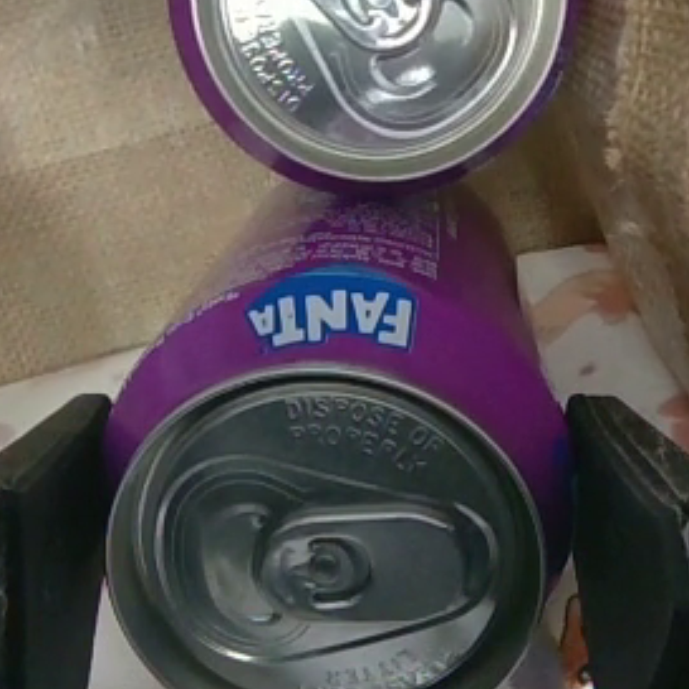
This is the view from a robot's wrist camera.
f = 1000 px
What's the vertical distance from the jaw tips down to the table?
5.2 inches

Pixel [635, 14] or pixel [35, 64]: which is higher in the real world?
pixel [635, 14]

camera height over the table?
10.4 inches

